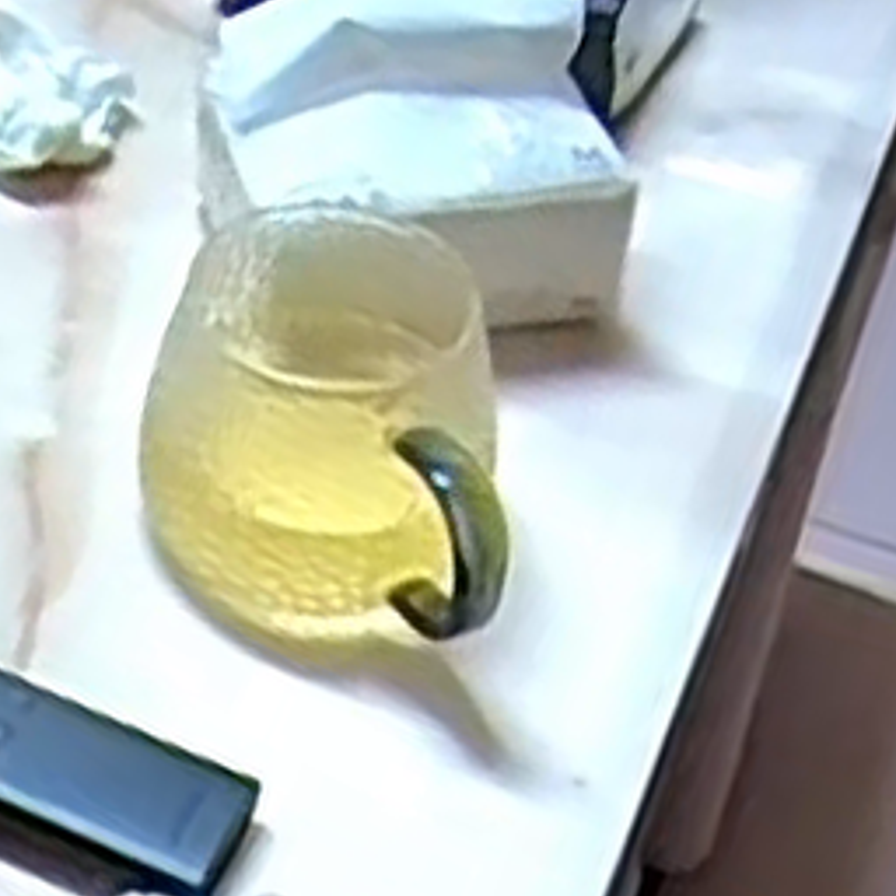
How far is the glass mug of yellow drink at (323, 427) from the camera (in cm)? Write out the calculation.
Opposite edges: (323, 207), (323, 648)
Physical size ~ 12.0 cm
Size in the image = 648 - 207 = 441 px
Focal length ~ 2240 px
Depth = focal length * physical size / size in the image = 2240 * 12.0 / 441 = 61.0 cm
